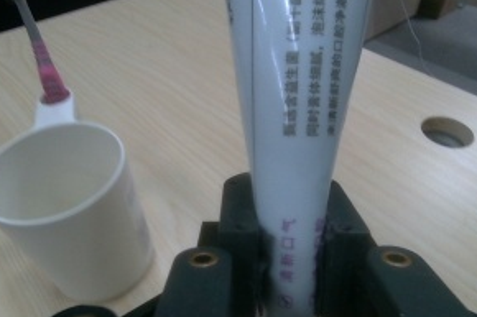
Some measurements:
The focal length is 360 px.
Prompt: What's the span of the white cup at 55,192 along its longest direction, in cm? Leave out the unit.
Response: 11.3

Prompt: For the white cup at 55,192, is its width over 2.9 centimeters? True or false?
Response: True

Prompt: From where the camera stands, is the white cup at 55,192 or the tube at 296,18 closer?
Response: tube

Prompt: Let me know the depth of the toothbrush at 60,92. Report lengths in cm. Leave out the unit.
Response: 23.7

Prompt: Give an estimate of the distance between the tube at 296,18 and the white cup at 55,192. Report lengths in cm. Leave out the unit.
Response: 22.7

